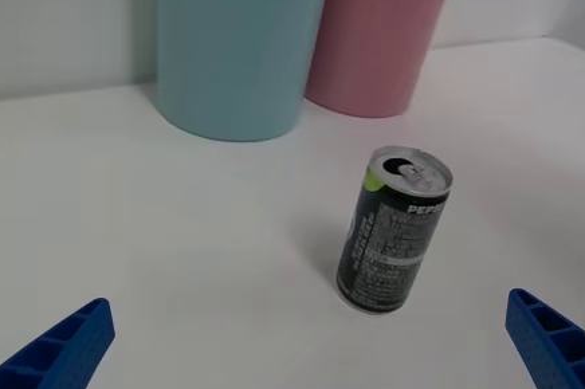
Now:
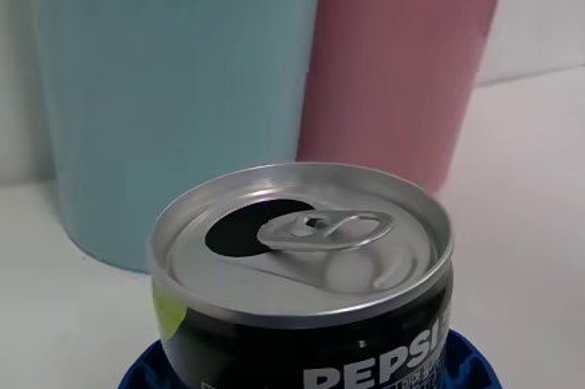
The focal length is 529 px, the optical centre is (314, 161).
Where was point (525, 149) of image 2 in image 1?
[472, 93]
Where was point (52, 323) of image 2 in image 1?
[165, 159]
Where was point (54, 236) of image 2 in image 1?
[154, 116]
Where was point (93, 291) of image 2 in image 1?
[184, 146]
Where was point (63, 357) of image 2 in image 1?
[174, 174]
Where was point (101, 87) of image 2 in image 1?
[203, 22]
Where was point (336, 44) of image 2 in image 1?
[340, 6]
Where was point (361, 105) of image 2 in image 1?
[353, 47]
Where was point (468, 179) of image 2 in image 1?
[426, 108]
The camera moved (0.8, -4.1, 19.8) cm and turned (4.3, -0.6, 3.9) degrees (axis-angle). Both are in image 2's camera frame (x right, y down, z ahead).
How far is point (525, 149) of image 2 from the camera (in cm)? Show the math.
Same point in image 1: (472, 93)
Lens distortion: small
Without the rotation = (472, 93) rotated by (-4.3, 0.6, -3.9) degrees = (473, 122)
Shift in x = 473 - 525 = -52 px
Pixels from centre = 473 - 314 = 159 px
Depth = (focal length * move right - pixels from centre * move ahead) / shift = (529 * 0.8 - 159 * 19.8) / (-52) = (423.2 - 3148.2) / (-52) = -2725 / (-52) = 52.4 cm
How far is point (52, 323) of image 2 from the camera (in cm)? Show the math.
Same point in image 1: (165, 159)
Lens distortion: small
Without the rotation = (165, 159) rotated by (-4.3, 0.6, -3.9) degrees = (172, 209)
Shift in x = 172 - 52 = 120 px
Pixels from centre = 172 - 314 = -142 px
Depth = (focal length * move right - pixels from centre * move ahead) / shift = (529 * 0.8 - (-142) * 19.8) / 120 = (423.2 - (-2811.6)) / 120 = 3234.8 / 120 = 27.0 cm
